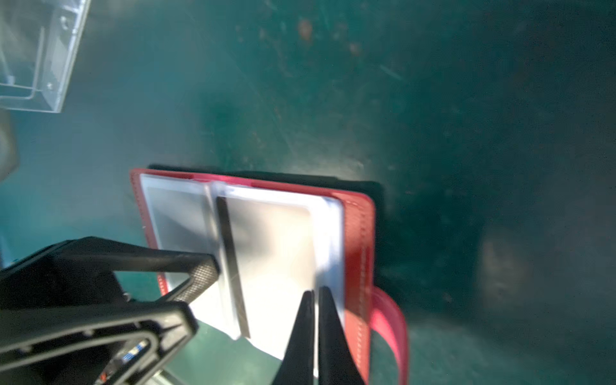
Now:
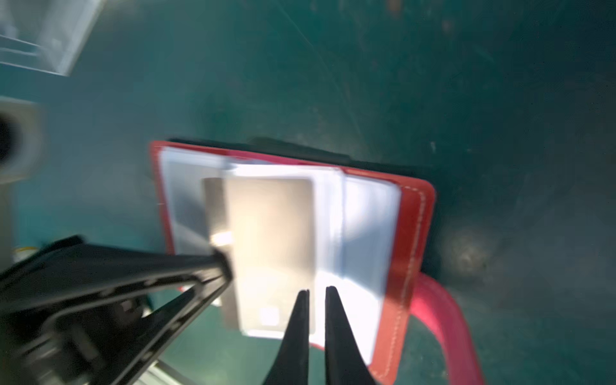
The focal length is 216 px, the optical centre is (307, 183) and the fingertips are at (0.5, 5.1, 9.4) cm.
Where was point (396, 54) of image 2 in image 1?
[314, 78]
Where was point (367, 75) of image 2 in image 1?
[293, 100]
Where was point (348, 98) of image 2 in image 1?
[280, 122]
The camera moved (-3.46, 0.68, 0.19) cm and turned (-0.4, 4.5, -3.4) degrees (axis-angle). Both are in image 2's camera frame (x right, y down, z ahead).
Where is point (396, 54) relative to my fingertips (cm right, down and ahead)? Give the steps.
In image 1: (314, 78)
Lens distortion: small
Corrected for the turn = (314, 78) rotated by (0.4, -4.5, 3.4) degrees = (303, 76)
Disparity in x = 303 − 396 = -93 px
Pixels from centre = 303 − 307 = -4 px
Depth = (focal length × move right − pixels from centre × move ahead) / disparity = (216 × (-3.46) − (-4) × 0.19) / (-93) = (-747.36 − (-0.76)) / (-93) = -746.6 / (-93) = 8.0 cm
Right of the camera ≈ 3.3 cm
Down from the camera ≈ -4.5 cm
From the fingertips = (right, down, depth) − fingertips = (3.3, -4.5, 8.0) − (0.5, 5.1, 9.4) = (2.8, -9.6, -1.4) cm
Is that point where the fingertips would close? no
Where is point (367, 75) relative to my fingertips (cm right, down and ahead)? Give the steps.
In image 1: (293, 100)
Lens distortion: small
Corrected for the turn = (293, 100) rotated by (0.4, -4.5, 3.4) degrees = (281, 96)
Disparity in x = 281 − 367 = -86 px
Pixels from centre = 281 − 307 = -26 px
Depth = (focal length × move right − pixels from centre × move ahead) / disparity = (216 × (-3.46) − (-26) × 0.19) / (-86) = (-747.36 − (-4.94)) / (-86) = -742.42 / (-86) = 8.6 cm
Right of the camera ≈ 2.4 cm
Down from the camera ≈ -4.0 cm
From the fingertips = (right, down, depth) − fingertips = (2.4, -4.0, 8.6) − (0.5, 5.1, 9.4) = (1.9, -9.1, -0.8) cm
Is that point where the fingertips would close? no
